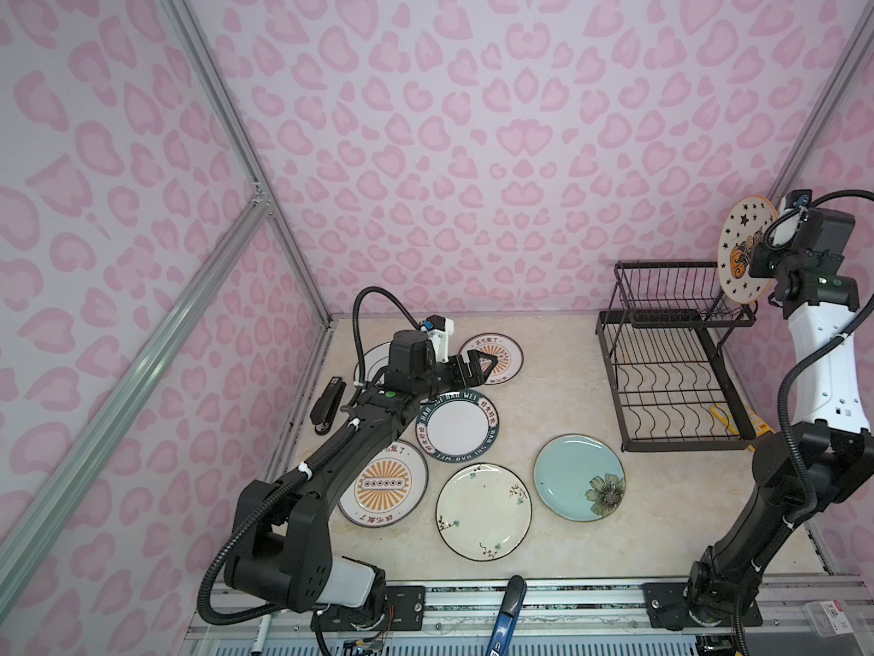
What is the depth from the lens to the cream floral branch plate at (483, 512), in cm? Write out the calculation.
Opposite edges: (449, 546), (517, 478)
Actual span: about 19.5 cm
Apparent span = sqrt((517 - 449)^2 + (546 - 478)^2) = 96 px
Focal length: about 410 px
Depth = focal length * actual span / apparent span = 410 * 19.5 / 96 = 83.3 cm
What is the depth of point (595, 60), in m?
0.785
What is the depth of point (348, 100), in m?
0.831
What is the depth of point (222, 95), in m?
0.784
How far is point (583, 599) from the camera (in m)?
0.764
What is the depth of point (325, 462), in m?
0.492
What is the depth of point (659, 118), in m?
0.860
